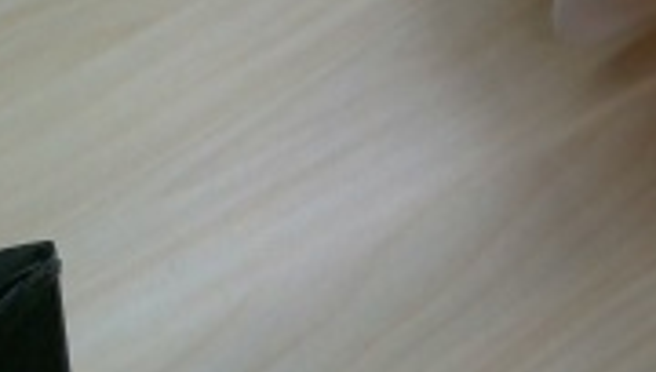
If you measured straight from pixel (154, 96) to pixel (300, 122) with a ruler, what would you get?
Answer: 5.4 cm
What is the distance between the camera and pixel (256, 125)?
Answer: 27.7 cm
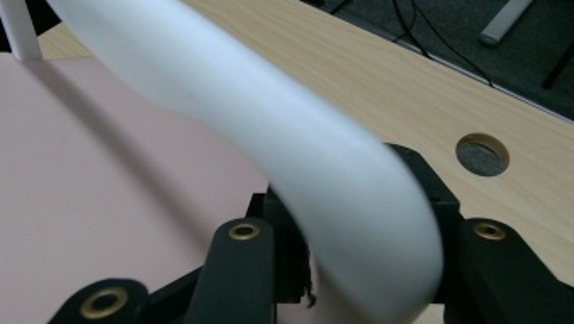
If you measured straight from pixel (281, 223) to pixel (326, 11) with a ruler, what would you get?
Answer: 148.1 cm
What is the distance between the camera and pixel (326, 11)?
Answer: 142.1 cm
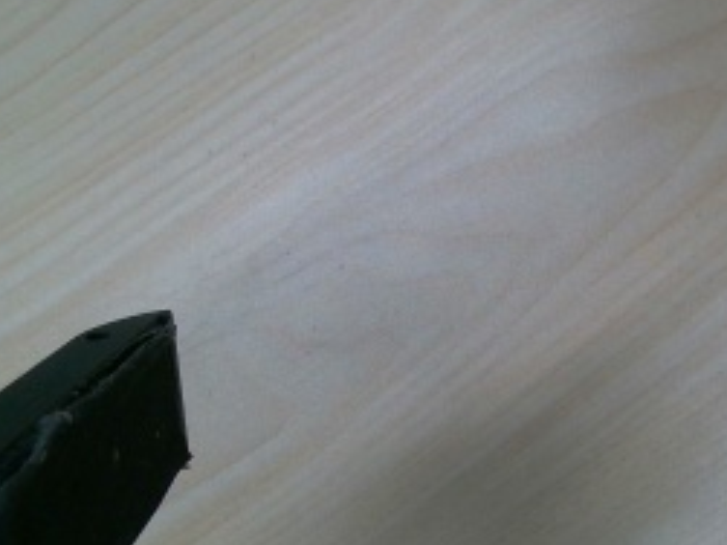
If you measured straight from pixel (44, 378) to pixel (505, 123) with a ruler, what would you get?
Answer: 11.5 cm
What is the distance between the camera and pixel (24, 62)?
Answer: 19.0 cm
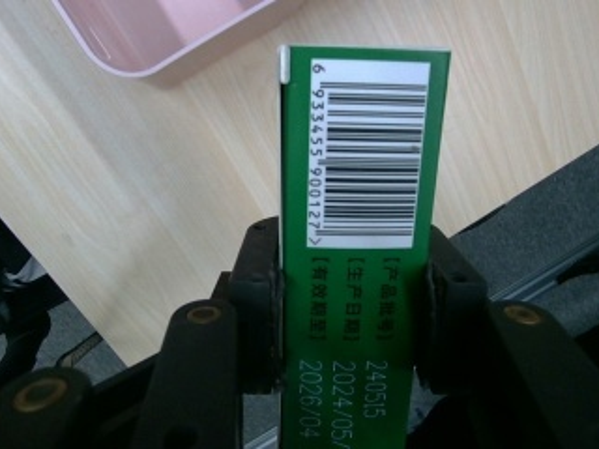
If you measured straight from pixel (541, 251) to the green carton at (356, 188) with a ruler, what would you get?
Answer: 134.1 cm
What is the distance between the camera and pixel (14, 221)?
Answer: 34.3 cm
